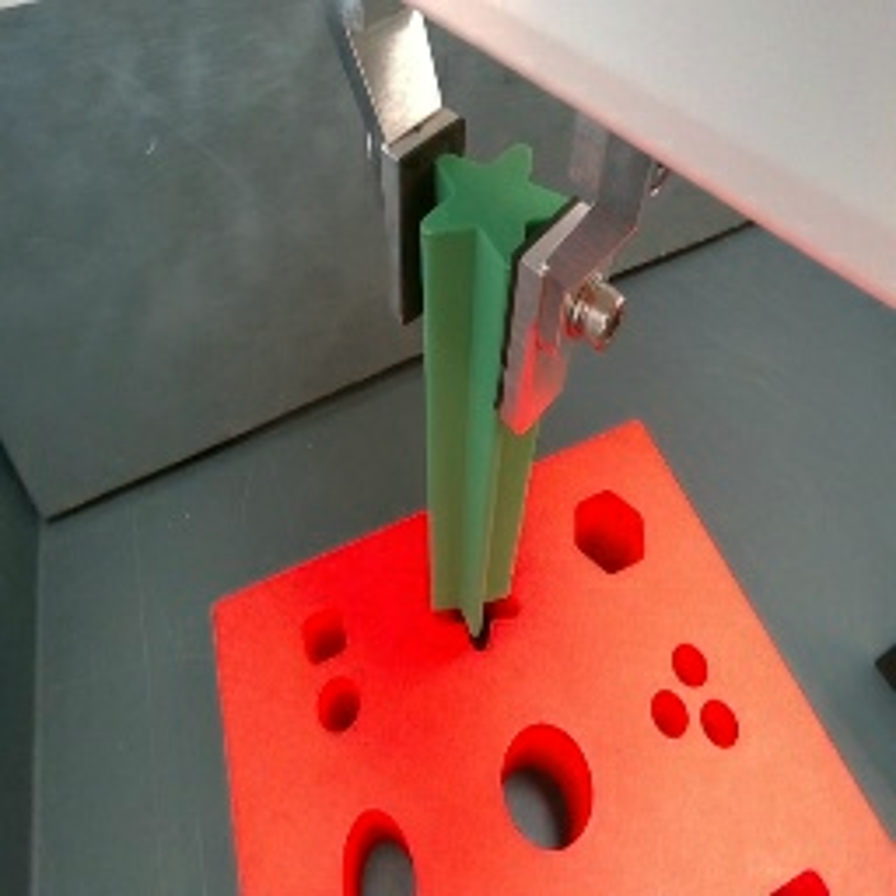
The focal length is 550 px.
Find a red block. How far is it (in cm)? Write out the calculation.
Position in the image: (628, 663)
Edge pixels: (218, 659), (778, 659)
Apparent size = 778 - 218 = 560 px
Actual size ≈ 24.5 cm
Depth = focal length × actual size / apparent size = 550 × 24.5 / 560 = 24.1 cm
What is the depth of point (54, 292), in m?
0.318
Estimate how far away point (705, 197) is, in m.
0.438
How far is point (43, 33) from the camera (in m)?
0.304
